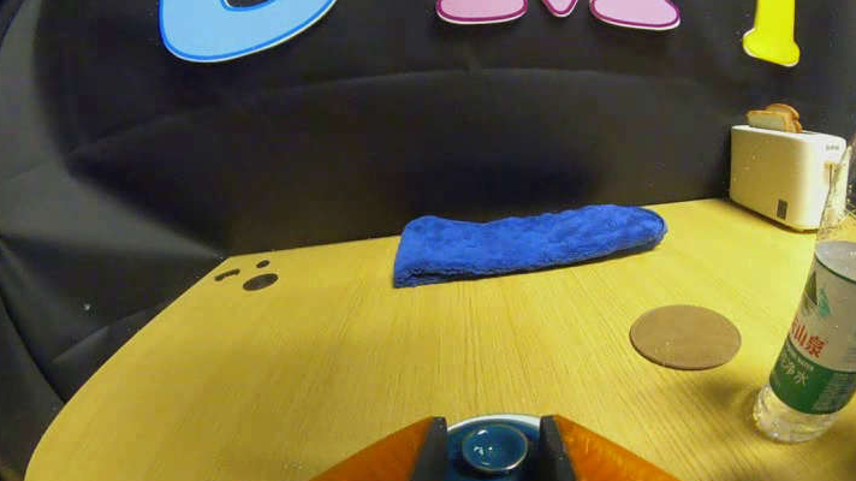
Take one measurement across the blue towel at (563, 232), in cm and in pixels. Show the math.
Physical size ≈ 35.0 cm
Opposite edges: (397, 253), (662, 220)
Apparent size = sqrt((662 - 397)^2 + (253 - 220)^2) = 267 px
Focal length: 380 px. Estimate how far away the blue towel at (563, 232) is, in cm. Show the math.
Depth = focal length * physical size / apparent size = 380 * 35.0 / 267 = 49.8 cm
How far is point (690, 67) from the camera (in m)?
0.494
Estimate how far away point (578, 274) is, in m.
0.421
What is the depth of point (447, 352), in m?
0.305
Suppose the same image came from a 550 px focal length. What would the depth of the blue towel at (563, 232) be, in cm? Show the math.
Depth = focal length * physical size / apparent size = 550 * 35.0 / 267 = 72.1 cm
